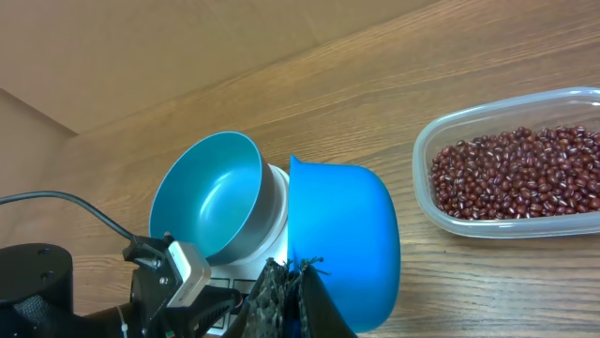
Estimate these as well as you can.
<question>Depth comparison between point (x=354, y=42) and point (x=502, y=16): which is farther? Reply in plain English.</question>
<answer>Of point (x=354, y=42) and point (x=502, y=16), the one farther from the camera is point (x=354, y=42).</answer>
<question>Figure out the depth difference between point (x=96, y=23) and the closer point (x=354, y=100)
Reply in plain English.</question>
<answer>The camera's distance to point (x=96, y=23) is greater than its distance to point (x=354, y=100) by 12.0 cm.</answer>
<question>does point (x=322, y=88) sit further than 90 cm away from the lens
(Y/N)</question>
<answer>N.</answer>
